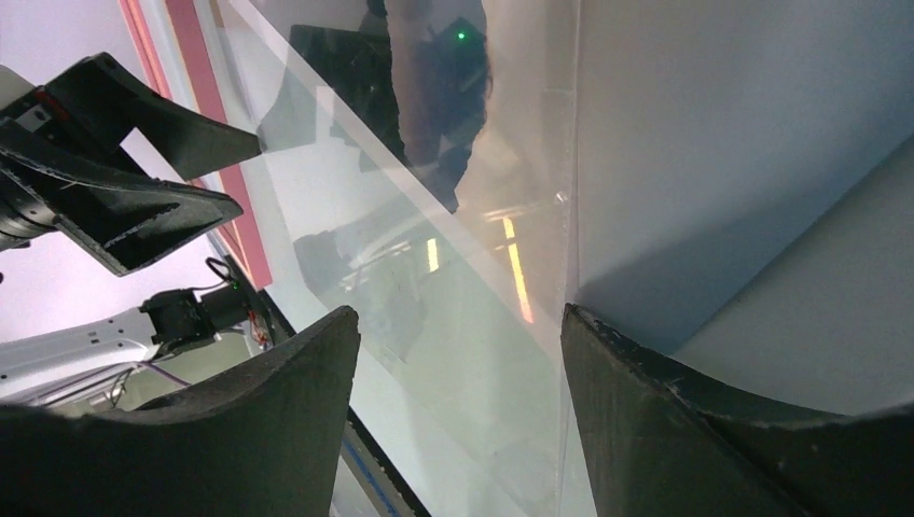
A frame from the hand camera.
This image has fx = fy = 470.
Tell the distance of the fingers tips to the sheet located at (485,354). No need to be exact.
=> 6 centimeters.
